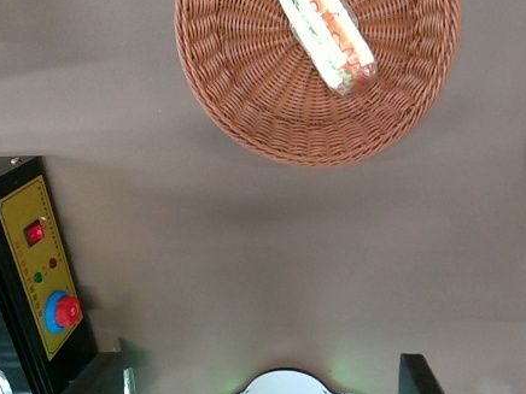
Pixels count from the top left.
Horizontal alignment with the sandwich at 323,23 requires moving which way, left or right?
My answer: right.
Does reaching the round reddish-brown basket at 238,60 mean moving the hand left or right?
From what I can see, left.
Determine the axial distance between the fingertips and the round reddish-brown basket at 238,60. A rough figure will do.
16 in along the approach axis.
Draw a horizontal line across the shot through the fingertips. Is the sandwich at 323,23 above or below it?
In the shot, the sandwich at 323,23 is above the fingertips.
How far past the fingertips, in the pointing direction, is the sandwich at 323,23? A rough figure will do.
Still 12 in.
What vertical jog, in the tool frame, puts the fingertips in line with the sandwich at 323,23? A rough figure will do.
Estimate: 7 in up.
